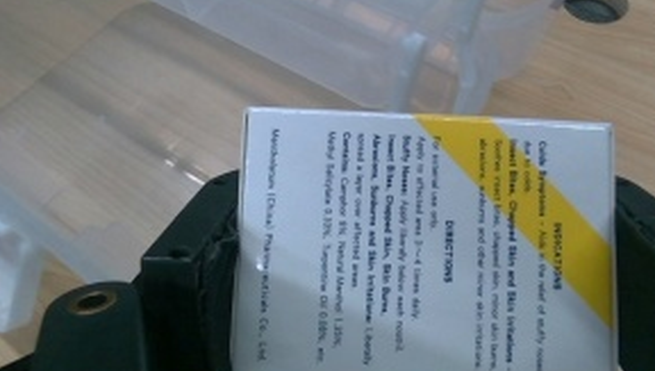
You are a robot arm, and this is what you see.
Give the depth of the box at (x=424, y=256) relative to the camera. 74 mm
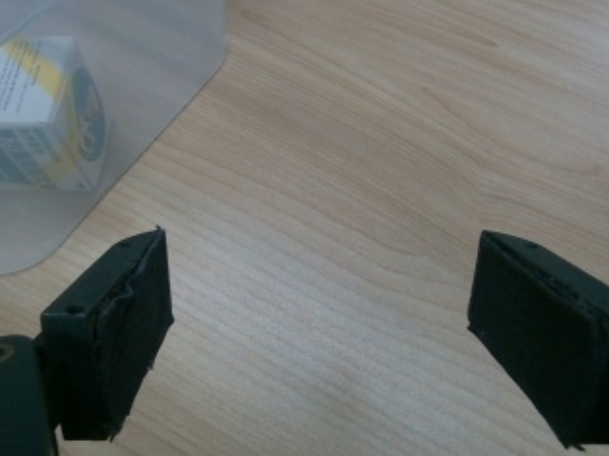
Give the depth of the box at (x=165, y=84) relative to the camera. 190 mm
